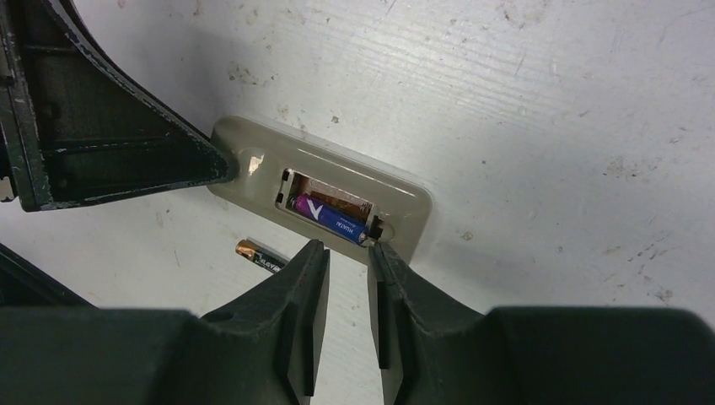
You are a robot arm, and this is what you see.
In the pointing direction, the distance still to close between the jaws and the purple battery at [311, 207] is 4.0 cm.
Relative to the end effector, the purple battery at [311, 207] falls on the left.
